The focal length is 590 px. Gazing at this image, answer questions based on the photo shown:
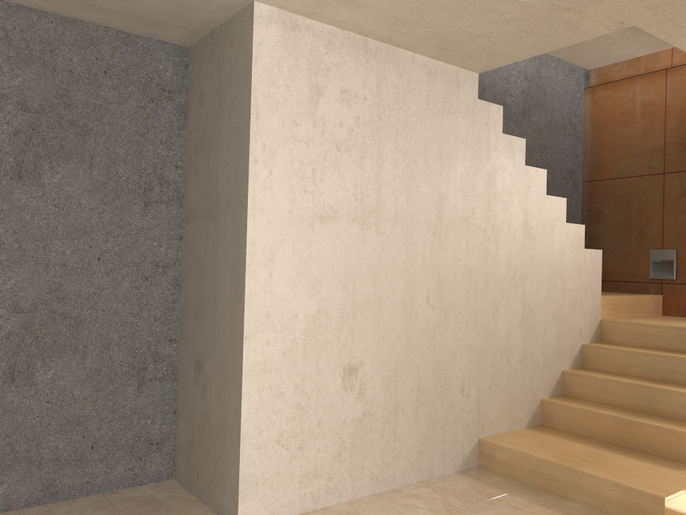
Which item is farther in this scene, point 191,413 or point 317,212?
point 191,413

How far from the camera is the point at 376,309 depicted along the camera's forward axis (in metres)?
3.28

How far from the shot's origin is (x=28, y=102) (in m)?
2.96

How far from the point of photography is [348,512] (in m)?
3.03

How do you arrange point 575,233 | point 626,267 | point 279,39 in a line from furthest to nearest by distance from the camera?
point 626,267 → point 575,233 → point 279,39

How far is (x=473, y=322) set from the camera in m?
3.76

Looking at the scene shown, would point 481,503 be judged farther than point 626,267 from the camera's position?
No

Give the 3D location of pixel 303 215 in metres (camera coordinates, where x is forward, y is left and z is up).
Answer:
(2.99, 0.20, 0.21)

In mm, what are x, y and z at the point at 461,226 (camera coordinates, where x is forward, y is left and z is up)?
(3690, -739, 193)

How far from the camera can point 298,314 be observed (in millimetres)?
2976

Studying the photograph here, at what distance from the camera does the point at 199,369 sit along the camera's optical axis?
10.4ft

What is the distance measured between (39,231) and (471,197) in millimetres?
2471

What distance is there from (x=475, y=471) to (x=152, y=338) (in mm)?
2116

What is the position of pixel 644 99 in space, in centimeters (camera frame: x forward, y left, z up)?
(543, -276, 144)

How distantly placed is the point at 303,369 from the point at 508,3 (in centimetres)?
201

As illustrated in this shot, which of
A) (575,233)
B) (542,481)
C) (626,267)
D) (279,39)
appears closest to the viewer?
(279,39)

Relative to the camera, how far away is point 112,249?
3.21m

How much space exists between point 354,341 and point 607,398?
2.02 meters

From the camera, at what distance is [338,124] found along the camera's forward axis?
10.2 ft

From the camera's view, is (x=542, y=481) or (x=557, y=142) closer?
(x=542, y=481)

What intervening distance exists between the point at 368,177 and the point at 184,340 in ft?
4.54

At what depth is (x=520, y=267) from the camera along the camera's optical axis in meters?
4.04

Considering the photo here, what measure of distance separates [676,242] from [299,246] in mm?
3810
